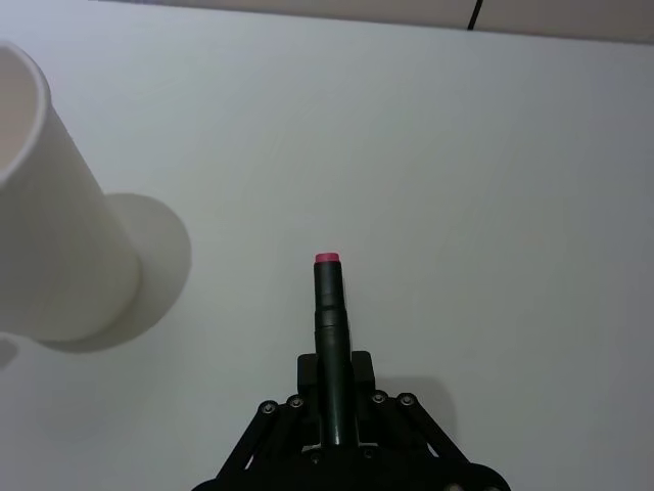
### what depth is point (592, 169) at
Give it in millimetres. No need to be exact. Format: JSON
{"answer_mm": 260}

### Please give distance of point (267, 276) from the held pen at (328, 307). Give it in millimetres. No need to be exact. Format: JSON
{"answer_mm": 66}

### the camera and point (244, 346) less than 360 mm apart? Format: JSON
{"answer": true}

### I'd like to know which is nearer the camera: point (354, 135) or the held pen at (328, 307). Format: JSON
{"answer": "held pen at (328, 307)"}

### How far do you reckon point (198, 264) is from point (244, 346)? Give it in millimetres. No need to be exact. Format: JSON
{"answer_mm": 54}

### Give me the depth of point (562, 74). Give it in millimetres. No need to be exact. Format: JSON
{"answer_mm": 294}

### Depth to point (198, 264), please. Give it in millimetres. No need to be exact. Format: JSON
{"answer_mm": 229}

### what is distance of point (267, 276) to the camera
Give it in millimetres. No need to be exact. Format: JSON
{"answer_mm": 227}

